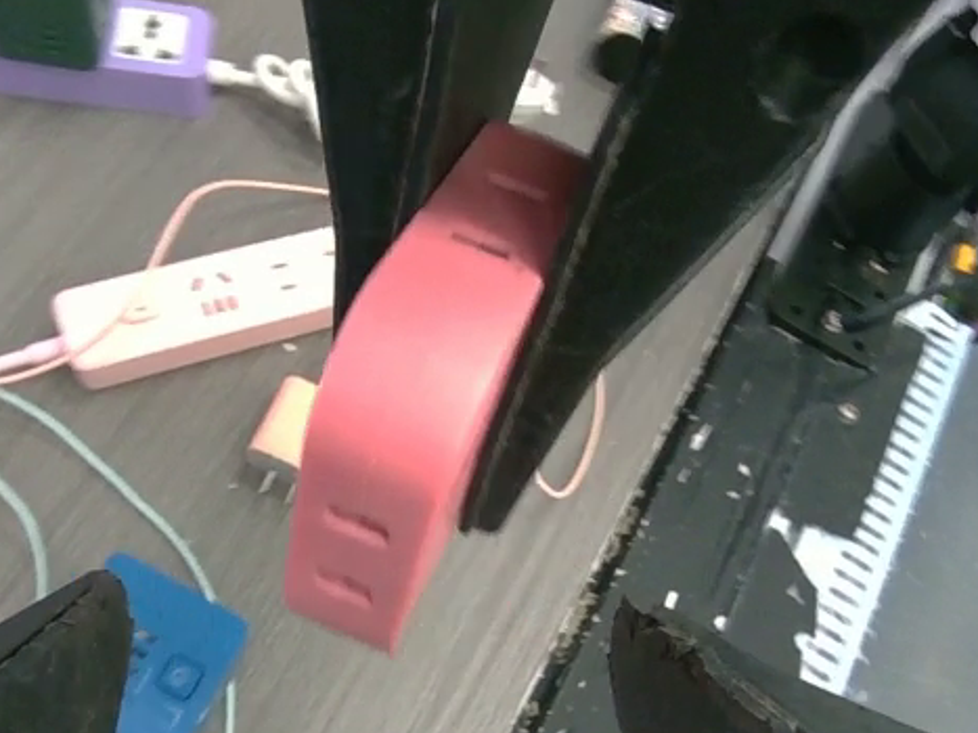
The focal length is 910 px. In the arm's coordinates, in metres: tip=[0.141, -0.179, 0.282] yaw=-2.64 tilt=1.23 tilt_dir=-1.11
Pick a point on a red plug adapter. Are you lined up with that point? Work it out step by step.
Red plug adapter: at (424, 388)
Going straight down, the gripper lands at: (370, 606)
Error right in the image ~ -0.002 m
Error up in the image ~ 0.009 m
Image right, in the arm's axes = (cos(yaw), sin(yaw)) = (cos(-2.64), sin(-2.64)) = (-0.877, -0.481)
Image up, in the arm's axes = (-sin(yaw), cos(yaw)) = (0.481, -0.877)
Move = error right * image right + error up * image up = -0.002 * (-0.877, -0.481) + 0.009 * (0.481, -0.877) = (0.006, -0.007) m
New position = tip + move = (0.141, -0.179) + (0.006, -0.007) = (0.147, -0.186) m
Distance to move = sqrt(0.006**2 + (-0.007)**2) = 0.009 m
Lined up (within 0.02 m)? 0.009 < 0.02, so yes
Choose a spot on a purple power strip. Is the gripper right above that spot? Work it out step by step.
Purple power strip: at (156, 84)
Going straight down, the gripper lands at: (370, 606)
Error right in the image ~ -0.089 m
Error up in the image ~ 0.339 m
Image right, in the arm's axes = (cos(yaw), sin(yaw)) = (cos(-2.64), sin(-2.64)) = (-0.877, -0.481)
Image up, in the arm's axes = (-sin(yaw), cos(yaw)) = (0.481, -0.877)
Move = error right * image right + error up * image up = -0.089 * (-0.877, -0.481) + 0.339 * (0.481, -0.877) = (0.241, -0.254) m
New position = tip + move = (0.141, -0.179) + (0.241, -0.254) = (0.382, -0.433) m
Distance to move = sqrt(0.241**2 + (-0.254)**2) = 0.350 m
Lined up (within 0.02 m)? 0.350 >= 0.02, so no
